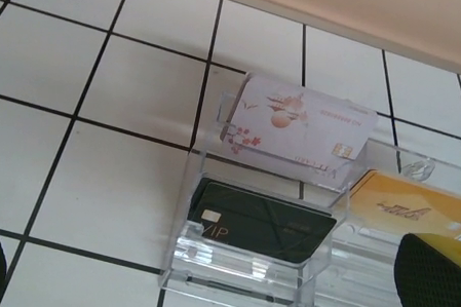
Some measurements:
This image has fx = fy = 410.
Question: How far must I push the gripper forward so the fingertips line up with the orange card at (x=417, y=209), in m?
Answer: 0.139

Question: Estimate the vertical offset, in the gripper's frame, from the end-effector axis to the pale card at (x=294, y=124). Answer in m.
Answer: 0.052 down

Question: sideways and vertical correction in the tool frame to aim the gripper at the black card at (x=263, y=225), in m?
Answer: 0.042 to the right, 0.112 down

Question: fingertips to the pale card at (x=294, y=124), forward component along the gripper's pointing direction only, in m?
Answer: 0.153

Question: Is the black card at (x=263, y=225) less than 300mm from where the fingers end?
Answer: Yes.

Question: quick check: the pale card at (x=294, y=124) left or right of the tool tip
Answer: right

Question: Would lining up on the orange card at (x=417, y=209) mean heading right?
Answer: Yes.

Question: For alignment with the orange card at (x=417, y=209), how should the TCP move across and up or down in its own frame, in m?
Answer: 0.145 to the right, 0.109 down

